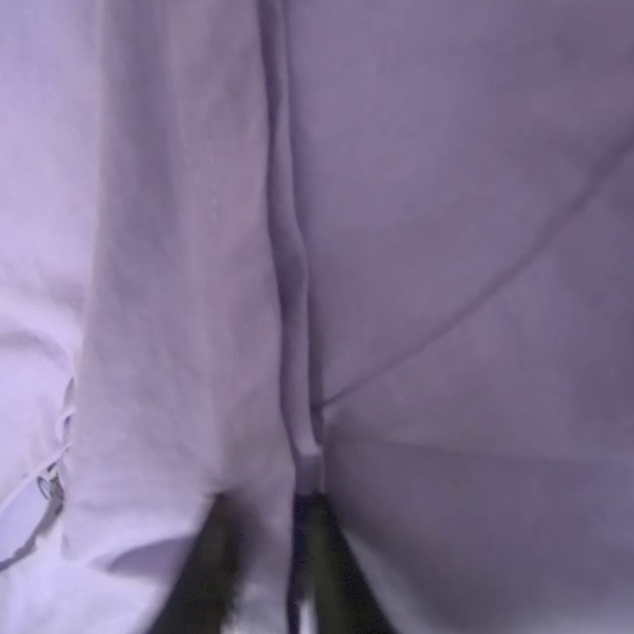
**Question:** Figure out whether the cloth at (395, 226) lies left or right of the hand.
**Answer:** Right, judging by the image.

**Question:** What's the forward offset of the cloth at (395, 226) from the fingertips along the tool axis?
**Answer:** 15 millimetres in the pointing direction.

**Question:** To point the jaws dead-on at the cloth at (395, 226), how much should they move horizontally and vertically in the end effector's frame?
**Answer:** It's 27 millimetres right and 63 millimetres up in the gripper's frame.

